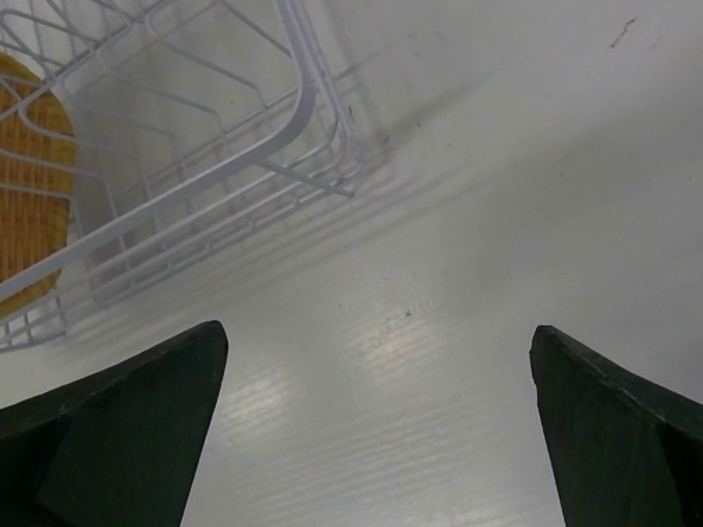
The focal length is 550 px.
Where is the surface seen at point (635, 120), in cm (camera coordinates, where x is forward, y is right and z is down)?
(25.6, 13.8, -7.0)

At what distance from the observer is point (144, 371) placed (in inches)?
4.30

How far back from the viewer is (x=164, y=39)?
38.2 centimetres

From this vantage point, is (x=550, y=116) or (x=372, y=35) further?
(x=372, y=35)

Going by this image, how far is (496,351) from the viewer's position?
10.60 inches

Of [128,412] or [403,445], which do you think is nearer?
[128,412]

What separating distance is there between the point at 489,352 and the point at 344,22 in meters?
0.210

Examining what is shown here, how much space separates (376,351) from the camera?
29.4 centimetres

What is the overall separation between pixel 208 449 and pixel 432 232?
184 millimetres

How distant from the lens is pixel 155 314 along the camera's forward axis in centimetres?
35.7

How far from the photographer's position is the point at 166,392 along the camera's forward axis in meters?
0.116

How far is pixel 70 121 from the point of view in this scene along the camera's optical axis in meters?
0.408

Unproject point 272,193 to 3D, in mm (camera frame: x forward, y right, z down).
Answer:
(333, -47, -42)

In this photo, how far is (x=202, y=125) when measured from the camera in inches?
14.15

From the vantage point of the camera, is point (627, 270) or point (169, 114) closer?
point (627, 270)

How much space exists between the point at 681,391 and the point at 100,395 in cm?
23.8

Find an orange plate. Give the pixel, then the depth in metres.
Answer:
(3, 203), 0.330 metres
